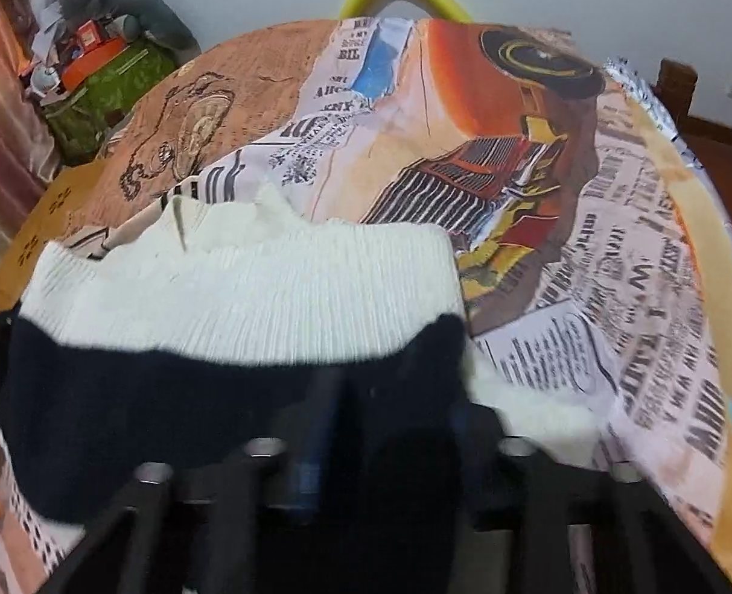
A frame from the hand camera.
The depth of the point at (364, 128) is 27 cm.
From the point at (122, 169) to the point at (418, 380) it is 56 cm.
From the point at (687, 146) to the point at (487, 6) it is 95 cm.
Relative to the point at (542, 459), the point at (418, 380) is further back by 6 cm.
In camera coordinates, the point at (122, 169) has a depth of 46 cm.
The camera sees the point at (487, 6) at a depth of 86 cm.
